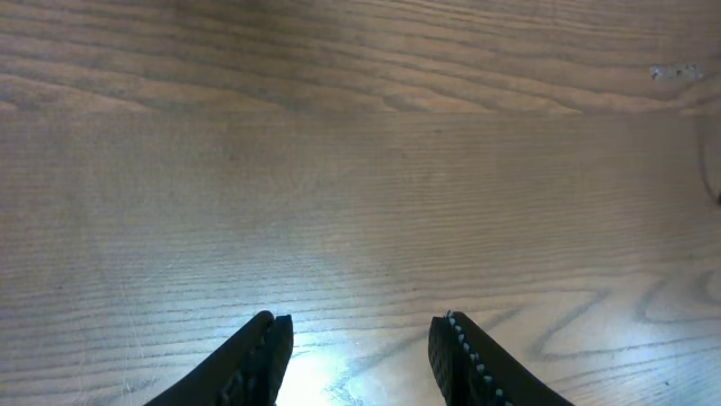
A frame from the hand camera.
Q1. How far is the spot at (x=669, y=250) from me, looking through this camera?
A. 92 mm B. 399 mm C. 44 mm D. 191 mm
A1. B

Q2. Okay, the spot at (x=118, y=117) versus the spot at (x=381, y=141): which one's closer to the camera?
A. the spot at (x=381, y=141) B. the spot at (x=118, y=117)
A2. B

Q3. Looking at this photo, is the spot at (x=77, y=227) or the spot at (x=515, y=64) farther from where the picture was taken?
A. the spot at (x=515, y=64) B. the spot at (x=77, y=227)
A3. A

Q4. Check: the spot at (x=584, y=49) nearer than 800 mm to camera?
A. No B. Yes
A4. B

